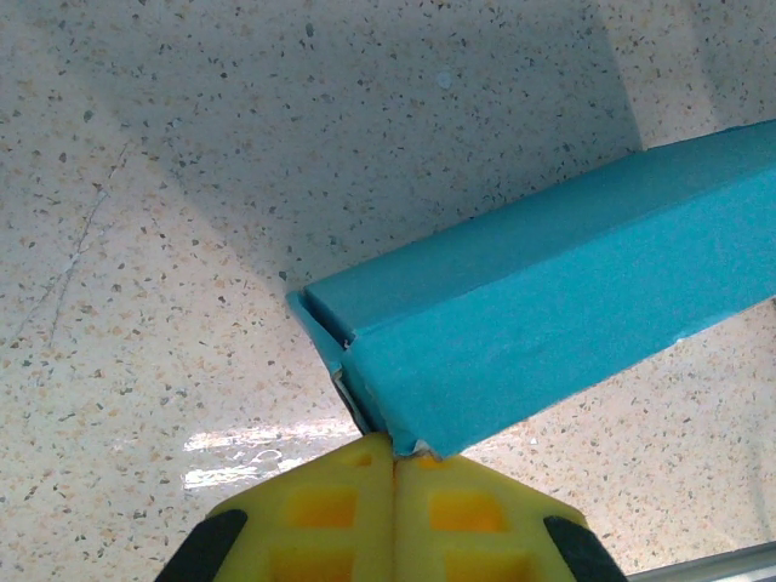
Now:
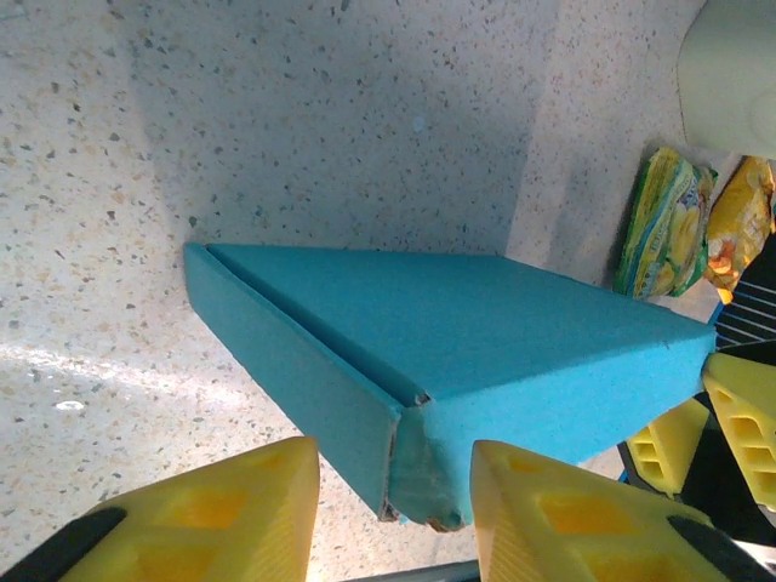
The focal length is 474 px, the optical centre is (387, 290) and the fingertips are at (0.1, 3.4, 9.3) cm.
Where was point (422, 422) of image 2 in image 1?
[354, 363]
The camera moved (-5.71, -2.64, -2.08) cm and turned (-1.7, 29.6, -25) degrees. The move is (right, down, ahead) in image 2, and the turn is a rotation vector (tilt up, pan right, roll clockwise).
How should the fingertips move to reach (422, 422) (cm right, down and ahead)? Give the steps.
Match in image 1: (354, 363)
Lens distortion: small
Without the rotation = (354, 363) rotated by (1.7, -29.6, 25) degrees = (48, 276)
Disparity in x = 48 - 422 = -374 px
Pixels from centre = 48 - 387 = -339 px
Depth = (focal length * move right - pixels from centre * move ahead) / disparity = (474 * (-5.71) - (-339) * (-2.08)) / (-374) = (-2706.54 - 705.12) / (-374) = -3411.66 / (-374) = 9.1 cm
Right of the camera = (x - centre x) * depth / focal length = (422 - 387) * 9.1 / 474 = 0.7 cm
Down from the camera = (y - centre y) * depth / focal length = (422 - 290) * 9.1 / 474 = 2.5 cm
Offset = (right, down, depth) - fingertips = (0.7, 2.5, 9.1) - (0.1, 3.4, 9.3) = (0.6, -0.9, -0.2) cm
If I closed now, would that point be between the fingertips? yes
